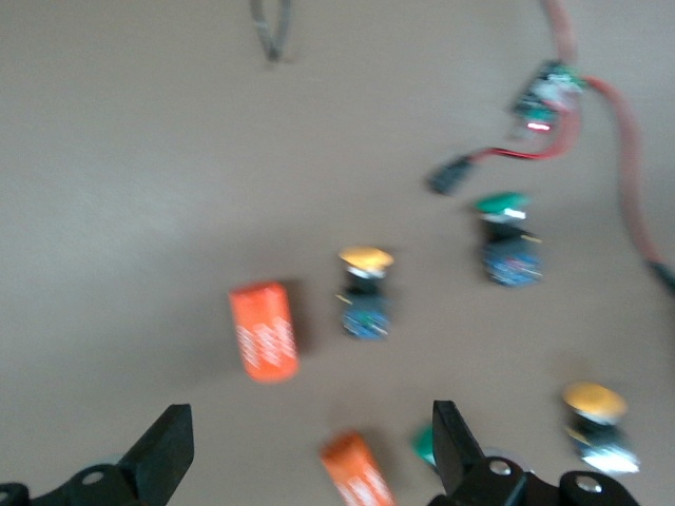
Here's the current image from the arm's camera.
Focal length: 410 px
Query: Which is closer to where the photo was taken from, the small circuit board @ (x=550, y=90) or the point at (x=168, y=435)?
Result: Should be the point at (x=168, y=435).
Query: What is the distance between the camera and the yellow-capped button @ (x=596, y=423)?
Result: I'd say 37.9 centimeters.
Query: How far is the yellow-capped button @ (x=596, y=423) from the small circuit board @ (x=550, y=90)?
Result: Estimated: 30.4 centimeters.
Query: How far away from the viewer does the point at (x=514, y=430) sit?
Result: 41.3 centimeters or so.
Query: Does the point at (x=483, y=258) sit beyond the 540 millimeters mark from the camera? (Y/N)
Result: N
